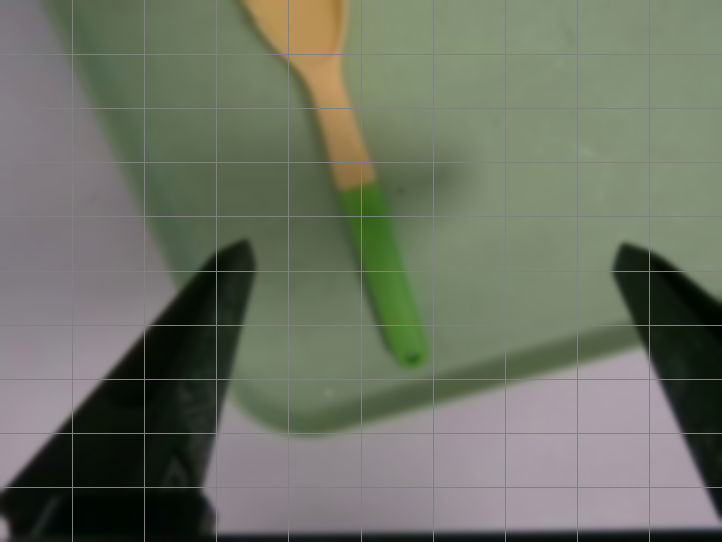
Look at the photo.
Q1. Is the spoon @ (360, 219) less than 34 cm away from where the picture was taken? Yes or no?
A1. yes

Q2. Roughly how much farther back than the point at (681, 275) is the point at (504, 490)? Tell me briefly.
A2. Close to 12.4 cm.

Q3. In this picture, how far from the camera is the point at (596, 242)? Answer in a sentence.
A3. I'd say 18.5 cm.

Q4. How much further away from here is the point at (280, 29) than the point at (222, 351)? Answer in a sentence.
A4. The gap is 5.3 cm.

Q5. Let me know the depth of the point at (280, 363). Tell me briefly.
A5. 20.2 cm from the camera.

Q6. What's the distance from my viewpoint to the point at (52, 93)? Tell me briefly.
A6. Estimated at 17.4 cm.

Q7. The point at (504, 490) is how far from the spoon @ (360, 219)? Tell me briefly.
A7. roughly 14.9 cm

